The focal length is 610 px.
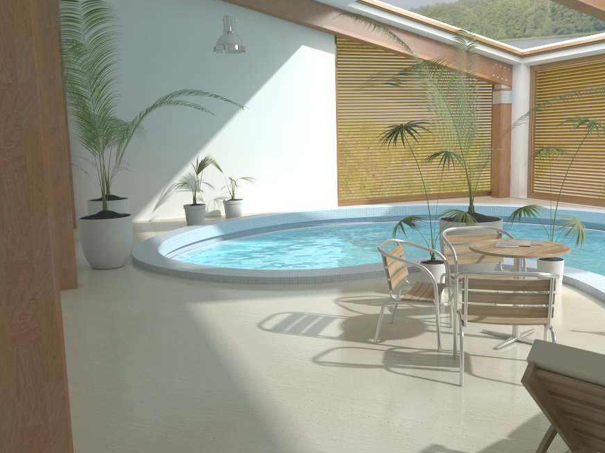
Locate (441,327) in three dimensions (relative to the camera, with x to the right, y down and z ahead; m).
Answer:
(1.13, 0.82, 5.00)

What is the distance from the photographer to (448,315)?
17.4 ft

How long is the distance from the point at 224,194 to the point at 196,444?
9.52 m

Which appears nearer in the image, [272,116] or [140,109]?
[140,109]

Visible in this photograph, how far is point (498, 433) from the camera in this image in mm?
3227

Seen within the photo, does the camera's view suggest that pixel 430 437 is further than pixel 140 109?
No

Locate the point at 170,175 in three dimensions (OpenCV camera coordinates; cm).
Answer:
(-262, -101, 1204)

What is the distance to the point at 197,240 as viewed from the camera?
1028 cm

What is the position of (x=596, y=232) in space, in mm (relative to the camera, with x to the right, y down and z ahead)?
(5182, 109, 10866)

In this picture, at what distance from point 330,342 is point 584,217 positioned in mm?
8279

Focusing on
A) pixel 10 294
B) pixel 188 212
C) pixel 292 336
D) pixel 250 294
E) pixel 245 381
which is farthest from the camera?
pixel 188 212

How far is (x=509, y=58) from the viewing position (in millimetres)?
13678

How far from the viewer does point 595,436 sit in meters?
2.25

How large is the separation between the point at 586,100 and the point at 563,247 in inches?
379

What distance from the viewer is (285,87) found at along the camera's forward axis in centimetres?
1264

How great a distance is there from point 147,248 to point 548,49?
9422mm

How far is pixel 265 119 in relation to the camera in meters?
12.6

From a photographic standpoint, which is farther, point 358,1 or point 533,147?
point 533,147

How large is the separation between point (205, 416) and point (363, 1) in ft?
34.4

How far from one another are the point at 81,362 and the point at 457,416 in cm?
264

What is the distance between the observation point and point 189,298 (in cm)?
608

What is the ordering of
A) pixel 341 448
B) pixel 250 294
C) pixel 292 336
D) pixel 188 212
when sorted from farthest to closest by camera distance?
pixel 188 212 > pixel 250 294 > pixel 292 336 > pixel 341 448

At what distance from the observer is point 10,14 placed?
1662mm
